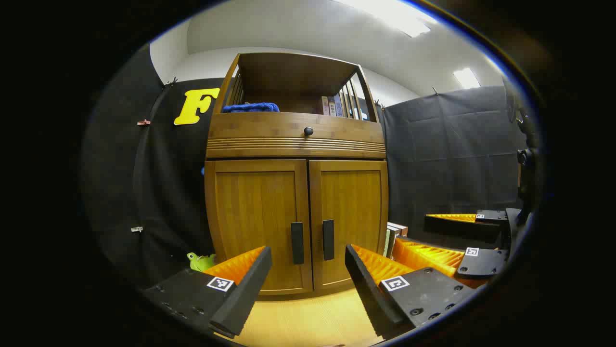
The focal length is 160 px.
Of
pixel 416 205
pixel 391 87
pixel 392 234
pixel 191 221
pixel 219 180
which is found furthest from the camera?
pixel 391 87

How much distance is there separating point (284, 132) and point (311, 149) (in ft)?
0.308

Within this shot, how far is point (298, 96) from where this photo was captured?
0.842 metres

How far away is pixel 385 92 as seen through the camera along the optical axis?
1881 mm

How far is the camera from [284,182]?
1.345ft

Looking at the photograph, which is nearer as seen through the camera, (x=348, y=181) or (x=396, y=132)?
(x=348, y=181)

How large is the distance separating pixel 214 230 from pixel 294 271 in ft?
0.922

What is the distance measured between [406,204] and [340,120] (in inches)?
43.64

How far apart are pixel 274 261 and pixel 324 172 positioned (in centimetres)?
34.0

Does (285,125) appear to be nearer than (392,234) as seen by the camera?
Yes

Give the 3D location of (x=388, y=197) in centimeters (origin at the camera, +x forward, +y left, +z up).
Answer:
(49.4, -29.2, -8.7)

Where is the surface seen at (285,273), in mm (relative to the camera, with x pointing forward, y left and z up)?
(395, 69, -353)

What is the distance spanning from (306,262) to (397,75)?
10.661 feet

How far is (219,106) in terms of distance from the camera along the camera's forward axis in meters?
0.397

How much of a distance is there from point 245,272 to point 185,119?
3.430ft

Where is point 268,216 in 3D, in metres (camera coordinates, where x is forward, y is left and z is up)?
(0.393, 0.103, -0.124)

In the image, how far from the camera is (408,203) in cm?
109.7

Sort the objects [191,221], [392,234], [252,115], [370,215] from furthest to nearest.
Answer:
1. [191,221]
2. [392,234]
3. [370,215]
4. [252,115]

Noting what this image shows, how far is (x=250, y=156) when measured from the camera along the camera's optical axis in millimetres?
390

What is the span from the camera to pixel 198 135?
0.718 metres

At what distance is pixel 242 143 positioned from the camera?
1.268 feet

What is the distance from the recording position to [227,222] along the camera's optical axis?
1.181 feet

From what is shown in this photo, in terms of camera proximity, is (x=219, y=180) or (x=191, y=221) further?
(x=191, y=221)
